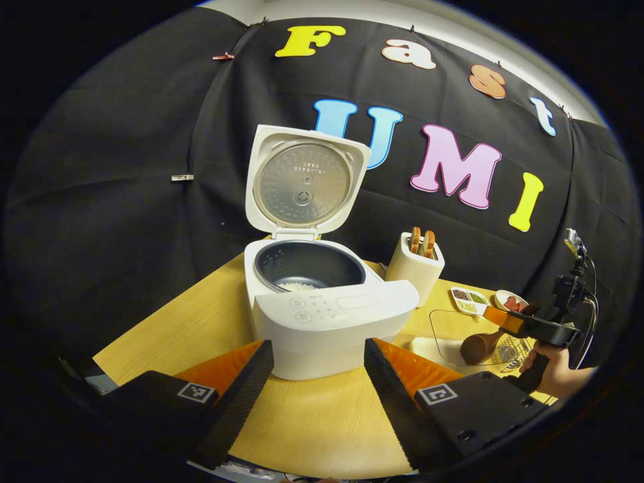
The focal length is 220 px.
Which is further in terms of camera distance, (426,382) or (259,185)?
(259,185)

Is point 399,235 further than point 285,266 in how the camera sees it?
Yes

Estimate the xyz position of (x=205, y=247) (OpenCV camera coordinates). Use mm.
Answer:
(-515, 26, 852)

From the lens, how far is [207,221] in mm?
830

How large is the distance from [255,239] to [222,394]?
2.792ft

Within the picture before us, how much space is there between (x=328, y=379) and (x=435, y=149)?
81.9cm

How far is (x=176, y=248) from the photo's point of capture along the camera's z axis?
773 mm

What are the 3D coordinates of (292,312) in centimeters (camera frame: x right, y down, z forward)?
(-3.0, 8.3, 20.7)

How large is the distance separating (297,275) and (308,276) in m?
0.025

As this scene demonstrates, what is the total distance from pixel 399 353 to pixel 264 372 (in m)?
0.088

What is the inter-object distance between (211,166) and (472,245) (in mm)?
1111

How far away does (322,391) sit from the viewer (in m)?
0.253

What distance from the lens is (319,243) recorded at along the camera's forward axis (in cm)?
46.5

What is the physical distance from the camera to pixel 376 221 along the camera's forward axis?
0.768 m

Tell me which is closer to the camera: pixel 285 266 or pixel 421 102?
pixel 285 266

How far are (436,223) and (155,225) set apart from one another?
3.502 feet

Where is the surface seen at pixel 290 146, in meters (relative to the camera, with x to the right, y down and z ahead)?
(-0.056, -0.193, 0.347)

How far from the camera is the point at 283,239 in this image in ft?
1.506

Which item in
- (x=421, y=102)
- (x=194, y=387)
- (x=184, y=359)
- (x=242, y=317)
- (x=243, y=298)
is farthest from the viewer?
(x=421, y=102)

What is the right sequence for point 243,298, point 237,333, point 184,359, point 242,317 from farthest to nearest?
point 243,298 → point 242,317 → point 237,333 → point 184,359

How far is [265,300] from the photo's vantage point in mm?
215

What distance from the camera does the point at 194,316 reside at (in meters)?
0.350

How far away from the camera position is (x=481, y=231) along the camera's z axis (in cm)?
66.6
